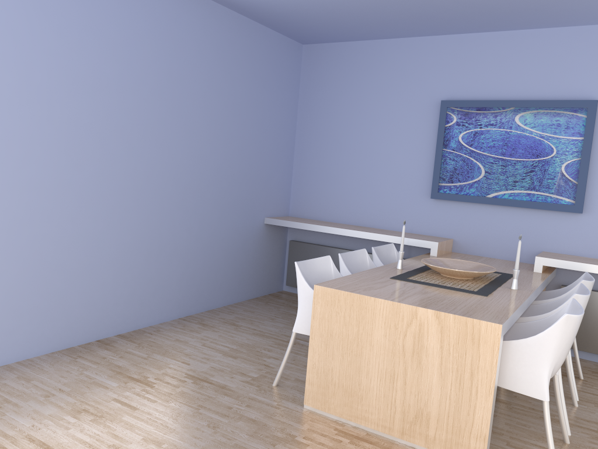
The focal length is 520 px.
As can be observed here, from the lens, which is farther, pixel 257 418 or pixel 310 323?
pixel 310 323

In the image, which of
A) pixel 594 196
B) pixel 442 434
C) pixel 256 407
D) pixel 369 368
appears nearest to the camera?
pixel 442 434

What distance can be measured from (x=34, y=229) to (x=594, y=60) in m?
4.34

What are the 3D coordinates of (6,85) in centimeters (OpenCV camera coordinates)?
(-170, -81, 301)

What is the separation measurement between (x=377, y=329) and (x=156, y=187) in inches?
87.2

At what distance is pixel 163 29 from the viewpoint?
3935mm

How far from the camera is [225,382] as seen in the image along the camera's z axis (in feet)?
10.6

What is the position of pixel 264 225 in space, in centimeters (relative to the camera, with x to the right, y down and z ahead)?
(-35, 2, 538)

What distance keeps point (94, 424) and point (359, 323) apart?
143 centimetres

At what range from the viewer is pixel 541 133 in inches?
170

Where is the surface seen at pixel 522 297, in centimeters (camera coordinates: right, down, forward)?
(130, 42, 303)

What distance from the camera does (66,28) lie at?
3.28 metres

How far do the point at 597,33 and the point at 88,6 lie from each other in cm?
383

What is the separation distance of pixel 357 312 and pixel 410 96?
2.88 m

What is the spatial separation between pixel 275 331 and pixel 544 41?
3304 millimetres

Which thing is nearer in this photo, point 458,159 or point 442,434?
point 442,434

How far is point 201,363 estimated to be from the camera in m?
3.50

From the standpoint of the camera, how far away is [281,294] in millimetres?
5621

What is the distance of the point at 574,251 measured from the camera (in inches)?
169

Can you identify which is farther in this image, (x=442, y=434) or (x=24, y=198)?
(x=24, y=198)

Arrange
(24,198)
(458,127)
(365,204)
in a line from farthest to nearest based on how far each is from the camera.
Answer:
1. (365,204)
2. (458,127)
3. (24,198)

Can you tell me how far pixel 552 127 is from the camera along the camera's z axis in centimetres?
426

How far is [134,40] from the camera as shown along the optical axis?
12.2 ft
